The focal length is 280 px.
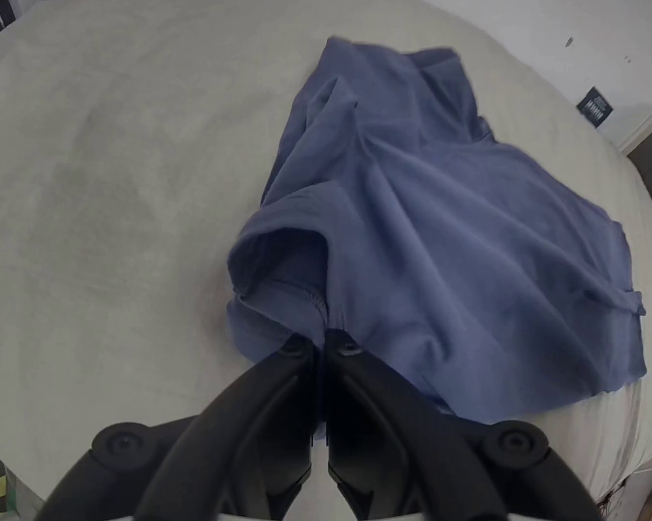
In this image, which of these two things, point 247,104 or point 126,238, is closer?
point 126,238

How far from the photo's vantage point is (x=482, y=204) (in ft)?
0.667

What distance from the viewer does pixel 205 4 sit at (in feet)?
0.774

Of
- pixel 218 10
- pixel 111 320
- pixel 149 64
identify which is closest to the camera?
pixel 111 320

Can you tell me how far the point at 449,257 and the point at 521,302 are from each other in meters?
0.076

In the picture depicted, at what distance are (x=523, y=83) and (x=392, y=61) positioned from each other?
0.468m

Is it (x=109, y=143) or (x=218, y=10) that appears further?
(x=218, y=10)

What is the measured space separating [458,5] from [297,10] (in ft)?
2.365

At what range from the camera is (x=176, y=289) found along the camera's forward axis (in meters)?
0.141

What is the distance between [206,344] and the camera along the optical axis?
0.137m

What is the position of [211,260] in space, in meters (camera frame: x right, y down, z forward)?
(-0.065, 0.001, 0.151)

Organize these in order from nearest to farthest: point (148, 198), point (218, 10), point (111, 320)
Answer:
point (111, 320)
point (148, 198)
point (218, 10)

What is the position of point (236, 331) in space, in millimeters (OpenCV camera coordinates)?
(-46, 38, 136)

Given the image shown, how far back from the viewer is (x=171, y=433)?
0.188ft

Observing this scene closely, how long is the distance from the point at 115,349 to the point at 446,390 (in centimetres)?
19.3

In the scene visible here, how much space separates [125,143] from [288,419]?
0.205 meters

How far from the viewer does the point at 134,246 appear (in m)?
0.140

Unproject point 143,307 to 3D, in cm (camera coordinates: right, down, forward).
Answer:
(-10.1, 3.0, 13.2)

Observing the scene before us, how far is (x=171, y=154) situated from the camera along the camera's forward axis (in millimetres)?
162

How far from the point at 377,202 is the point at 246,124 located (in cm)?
11.4

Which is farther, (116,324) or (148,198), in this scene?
(148,198)

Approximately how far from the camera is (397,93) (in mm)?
216

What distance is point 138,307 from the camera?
5.17 inches
